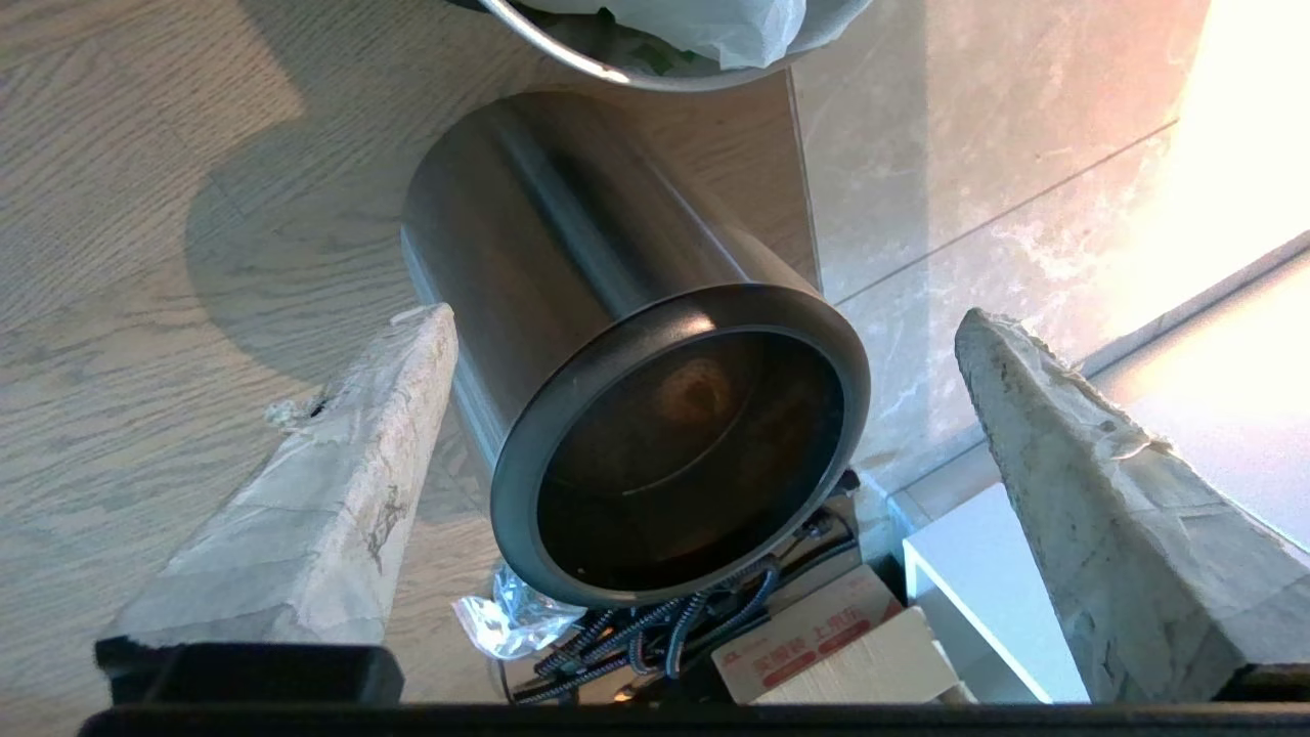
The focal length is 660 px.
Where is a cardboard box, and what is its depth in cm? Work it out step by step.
Location: (853, 605)
Opposite edges: (724, 681), (885, 586)
Apparent size = sqrt((885 - 724)^2 + (681 - 586)^2) = 187 px
Actual size: about 28.7 cm
Distance = focal length * actual size / apparent size = 660 * 28.7 / 187 = 101.3 cm
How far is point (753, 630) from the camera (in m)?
1.022
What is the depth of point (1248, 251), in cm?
109.5
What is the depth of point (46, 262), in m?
0.434
